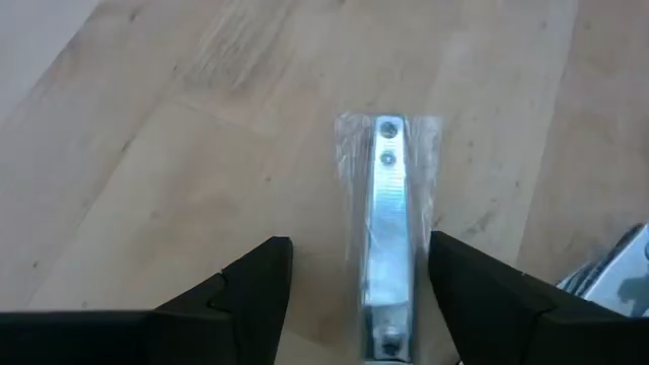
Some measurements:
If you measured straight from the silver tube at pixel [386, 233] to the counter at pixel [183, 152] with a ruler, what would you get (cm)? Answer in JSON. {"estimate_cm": 6.9}
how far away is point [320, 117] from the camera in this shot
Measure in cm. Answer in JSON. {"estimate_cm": 10.9}
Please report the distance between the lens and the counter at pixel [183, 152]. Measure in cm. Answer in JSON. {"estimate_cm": 10.4}
